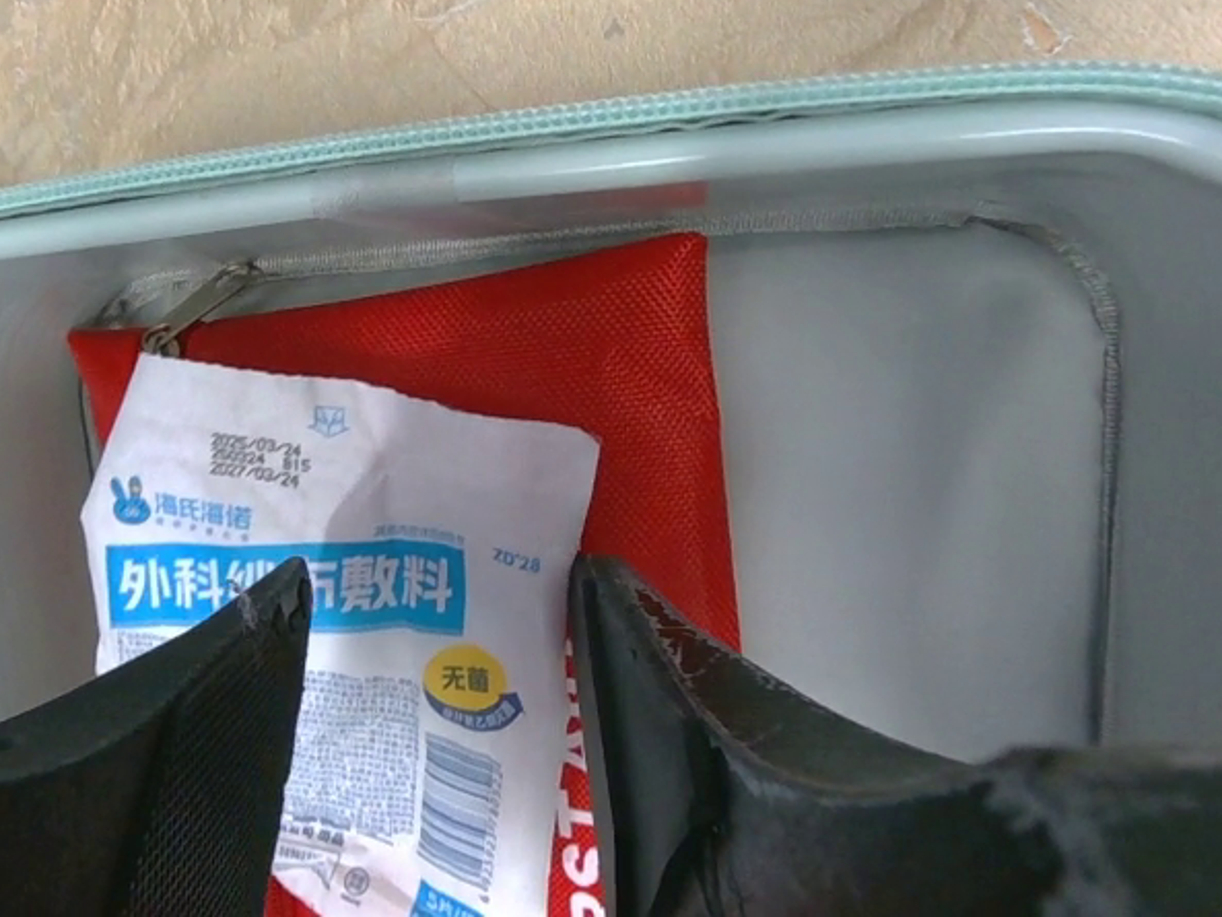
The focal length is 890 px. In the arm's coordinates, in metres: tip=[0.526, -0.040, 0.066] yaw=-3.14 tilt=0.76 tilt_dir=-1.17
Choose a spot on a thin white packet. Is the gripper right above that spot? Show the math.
Thin white packet: pixel (262, 468)
Spot straight below the gripper: (470, 570)
Offset right in the picture: about -0.038 m
Offset up in the picture: about 0.016 m
Picture right, in the arm's axes = (cos(yaw), sin(yaw)) = (cos(-3.14), sin(-3.14)) = (-1.000, -0.002)
Picture up, in the arm's axes = (-sin(yaw), cos(yaw)) = (0.002, -1.000)
Move = offset right * picture right + offset up * picture up = -0.038 * (-1.000, -0.002) + 0.016 * (0.002, -1.000) = (0.038, -0.016) m
New position = tip + move = (0.526, -0.040) + (0.038, -0.016) = (0.564, -0.056) m
Distance to move = sqrt(0.038^2 + (-0.016)^2) = 0.041 m
Lined up (within 0.02 m)? 0.041 >= 0.02, so no
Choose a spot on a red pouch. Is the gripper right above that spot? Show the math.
Red pouch: pixel (565, 341)
Spot straight below the gripper: (470, 570)
Offset right in the picture: about 0.014 m
Offset up in the picture: about 0.040 m
Picture right, in the arm's axes = (cos(yaw), sin(yaw)) = (cos(-3.14), sin(-3.14)) = (-1.000, -0.002)
Picture up, in the arm's axes = (-sin(yaw), cos(yaw)) = (0.002, -1.000)
Move = offset right * picture right + offset up * picture up = 0.014 * (-1.000, -0.002) + 0.040 * (0.002, -1.000) = (-0.014, -0.040) m
New position = tip + move = (0.526, -0.040) + (-0.014, -0.040) = (0.512, -0.080) m
Distance to move = sqrt((-0.014)^2 + (-0.040)^2) = 0.042 m
Lined up (within 0.02 m)? 0.042 >= 0.02, so no
